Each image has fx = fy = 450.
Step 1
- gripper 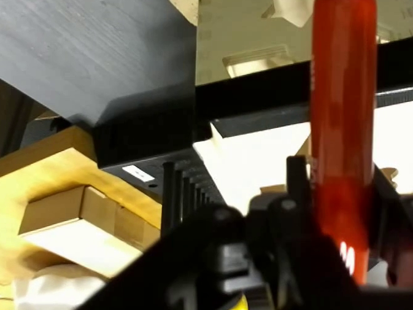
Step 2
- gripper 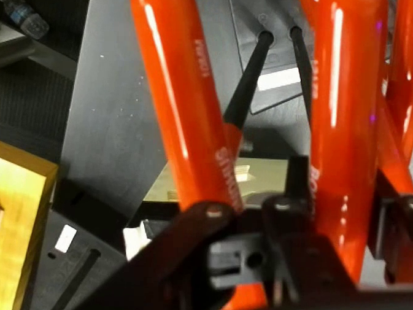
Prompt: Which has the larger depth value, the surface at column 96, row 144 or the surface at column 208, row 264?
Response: the surface at column 96, row 144

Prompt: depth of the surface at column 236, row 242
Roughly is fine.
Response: 5 inches

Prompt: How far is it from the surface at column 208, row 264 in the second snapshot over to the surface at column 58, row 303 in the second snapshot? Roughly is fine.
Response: 14 inches

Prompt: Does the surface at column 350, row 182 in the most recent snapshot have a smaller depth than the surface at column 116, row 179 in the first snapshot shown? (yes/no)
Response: yes

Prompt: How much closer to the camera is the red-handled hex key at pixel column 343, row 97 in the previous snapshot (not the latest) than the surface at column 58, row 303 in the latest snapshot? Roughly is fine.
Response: 12 inches

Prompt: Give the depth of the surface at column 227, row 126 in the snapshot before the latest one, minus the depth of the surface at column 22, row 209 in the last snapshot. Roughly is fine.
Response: -11 inches

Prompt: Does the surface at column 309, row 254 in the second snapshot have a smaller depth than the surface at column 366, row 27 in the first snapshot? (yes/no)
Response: yes

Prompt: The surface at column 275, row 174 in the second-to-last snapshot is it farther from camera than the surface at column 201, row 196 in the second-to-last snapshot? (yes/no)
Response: no

